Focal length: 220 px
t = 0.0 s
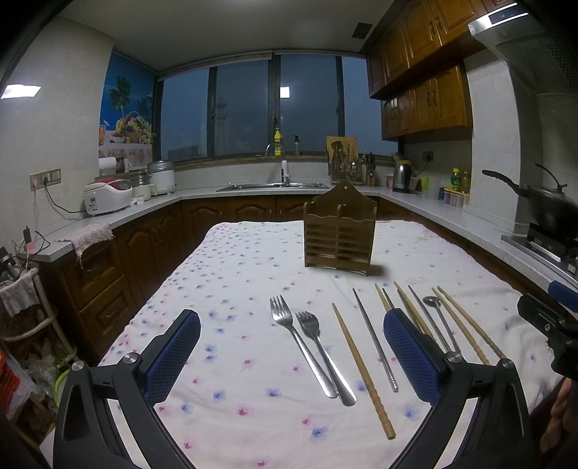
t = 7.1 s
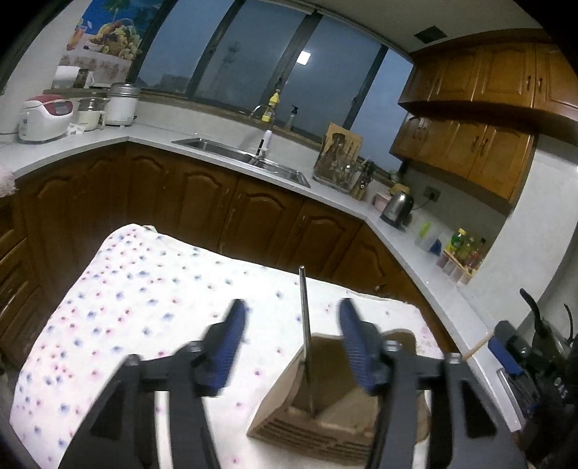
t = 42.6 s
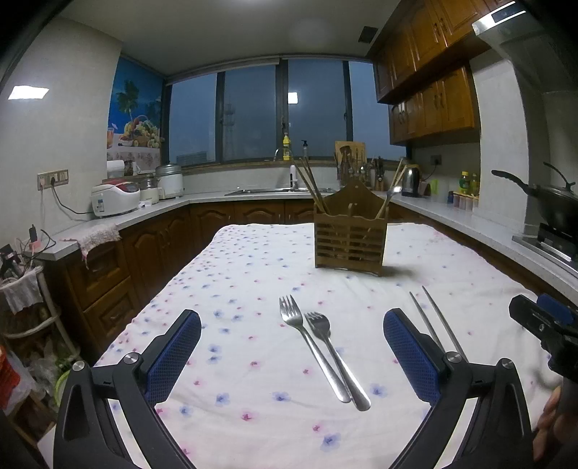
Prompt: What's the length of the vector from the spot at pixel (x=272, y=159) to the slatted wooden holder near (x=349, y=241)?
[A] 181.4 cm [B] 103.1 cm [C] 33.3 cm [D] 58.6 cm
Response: A

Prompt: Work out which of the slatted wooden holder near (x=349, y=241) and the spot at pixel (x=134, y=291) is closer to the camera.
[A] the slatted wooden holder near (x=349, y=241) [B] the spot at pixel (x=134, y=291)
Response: A

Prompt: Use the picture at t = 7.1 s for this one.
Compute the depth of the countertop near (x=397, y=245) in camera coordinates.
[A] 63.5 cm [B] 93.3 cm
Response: B

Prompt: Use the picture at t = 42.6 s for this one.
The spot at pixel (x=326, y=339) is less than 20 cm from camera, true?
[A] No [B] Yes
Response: A

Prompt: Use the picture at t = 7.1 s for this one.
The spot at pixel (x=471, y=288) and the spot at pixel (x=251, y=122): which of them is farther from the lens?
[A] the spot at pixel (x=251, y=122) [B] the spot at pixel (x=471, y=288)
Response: A

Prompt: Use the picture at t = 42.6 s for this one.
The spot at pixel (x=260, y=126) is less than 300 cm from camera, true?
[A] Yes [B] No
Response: A

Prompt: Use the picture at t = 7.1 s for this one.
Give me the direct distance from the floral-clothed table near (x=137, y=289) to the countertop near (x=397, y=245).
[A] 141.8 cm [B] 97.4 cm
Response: B

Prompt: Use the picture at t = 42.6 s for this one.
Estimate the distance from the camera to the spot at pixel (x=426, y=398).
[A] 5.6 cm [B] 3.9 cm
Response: A

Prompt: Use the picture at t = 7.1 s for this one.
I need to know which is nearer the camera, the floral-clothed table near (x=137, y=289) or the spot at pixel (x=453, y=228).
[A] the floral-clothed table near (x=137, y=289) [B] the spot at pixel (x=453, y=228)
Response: A

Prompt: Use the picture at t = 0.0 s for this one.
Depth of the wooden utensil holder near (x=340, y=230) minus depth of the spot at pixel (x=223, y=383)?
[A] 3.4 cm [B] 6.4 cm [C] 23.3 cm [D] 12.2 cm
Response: C

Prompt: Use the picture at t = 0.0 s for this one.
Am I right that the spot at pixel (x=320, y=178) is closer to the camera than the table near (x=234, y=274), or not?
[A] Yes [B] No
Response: B

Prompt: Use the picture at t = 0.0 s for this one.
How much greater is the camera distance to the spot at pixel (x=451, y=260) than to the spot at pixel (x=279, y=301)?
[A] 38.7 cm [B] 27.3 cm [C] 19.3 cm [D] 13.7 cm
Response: D

